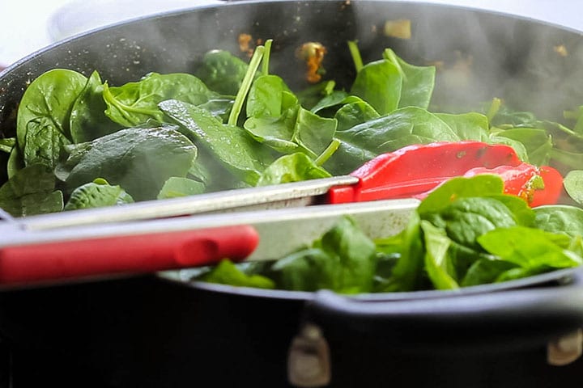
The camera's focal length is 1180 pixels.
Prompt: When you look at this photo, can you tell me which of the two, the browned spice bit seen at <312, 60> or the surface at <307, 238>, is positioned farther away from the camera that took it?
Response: the browned spice bit seen at <312, 60>

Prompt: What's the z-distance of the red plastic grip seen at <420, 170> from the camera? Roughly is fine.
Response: around 527mm

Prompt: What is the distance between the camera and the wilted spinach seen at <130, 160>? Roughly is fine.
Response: around 531mm

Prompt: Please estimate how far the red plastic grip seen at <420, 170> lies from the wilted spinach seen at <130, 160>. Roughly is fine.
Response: around 130mm

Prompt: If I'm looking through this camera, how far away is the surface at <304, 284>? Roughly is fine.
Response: around 433mm

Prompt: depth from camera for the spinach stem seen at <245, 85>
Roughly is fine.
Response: around 608mm

